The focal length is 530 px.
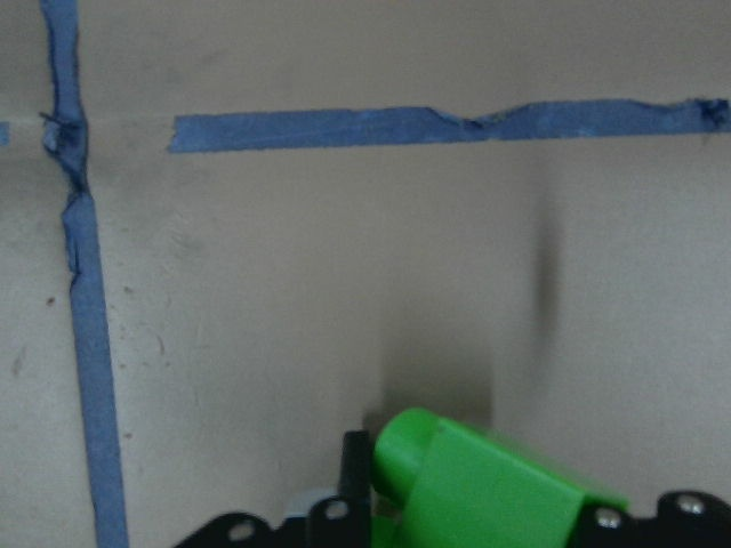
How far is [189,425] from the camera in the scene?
0.160m

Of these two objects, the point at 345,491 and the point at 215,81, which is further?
the point at 215,81

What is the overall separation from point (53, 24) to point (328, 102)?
78mm

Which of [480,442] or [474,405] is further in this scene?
[474,405]

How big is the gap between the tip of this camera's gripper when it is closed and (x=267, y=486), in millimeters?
43

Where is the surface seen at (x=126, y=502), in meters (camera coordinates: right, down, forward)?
(-0.075, 0.071, 0.164)

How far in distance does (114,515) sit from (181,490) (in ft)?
0.075

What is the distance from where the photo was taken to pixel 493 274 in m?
0.153

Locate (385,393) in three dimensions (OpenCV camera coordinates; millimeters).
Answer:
(5, 35, 158)

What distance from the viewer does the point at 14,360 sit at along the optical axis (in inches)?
6.21

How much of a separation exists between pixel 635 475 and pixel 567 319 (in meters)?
0.054

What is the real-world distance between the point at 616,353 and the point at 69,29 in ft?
0.589

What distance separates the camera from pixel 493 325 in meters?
0.155

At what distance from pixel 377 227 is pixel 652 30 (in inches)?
3.62

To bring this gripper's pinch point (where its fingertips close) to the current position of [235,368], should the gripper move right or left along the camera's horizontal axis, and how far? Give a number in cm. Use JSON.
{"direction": "left", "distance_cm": 5.1}

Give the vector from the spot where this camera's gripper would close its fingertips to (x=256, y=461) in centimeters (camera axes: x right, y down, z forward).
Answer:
(-4.6, -0.1, 0.1)

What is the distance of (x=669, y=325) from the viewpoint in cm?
15.5

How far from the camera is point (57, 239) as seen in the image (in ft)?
0.501

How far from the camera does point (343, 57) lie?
0.145 metres

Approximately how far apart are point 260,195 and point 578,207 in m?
0.090

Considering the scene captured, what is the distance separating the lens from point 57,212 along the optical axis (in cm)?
15.2

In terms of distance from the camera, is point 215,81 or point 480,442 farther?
point 215,81

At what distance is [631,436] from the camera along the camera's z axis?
0.159 m

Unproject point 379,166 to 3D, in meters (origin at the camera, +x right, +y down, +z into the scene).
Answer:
(0.003, -0.030, 0.149)

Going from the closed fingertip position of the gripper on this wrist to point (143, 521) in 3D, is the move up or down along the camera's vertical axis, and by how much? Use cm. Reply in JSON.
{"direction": "down", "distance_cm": 1.9}
